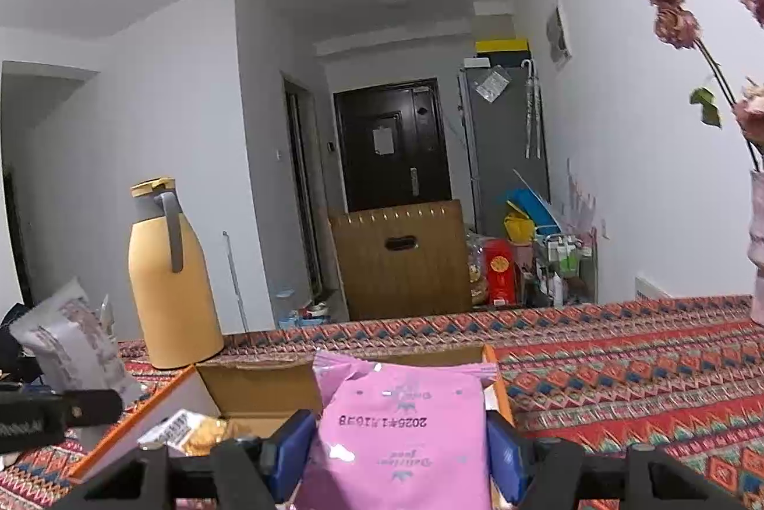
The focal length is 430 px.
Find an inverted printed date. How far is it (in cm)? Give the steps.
Location: (381, 421)
Opposite edges: (338, 421), (426, 423)
Size in pixels = sqrt((426 - 338)^2 + (423 - 421)^2) = 88 px
Physical size: about 2.6 cm
Depth = focal length * physical size / size in pixels = 430 * 2.6 / 88 = 12.7 cm
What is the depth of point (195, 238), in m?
0.66
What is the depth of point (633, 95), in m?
1.18
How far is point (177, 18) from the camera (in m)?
2.31
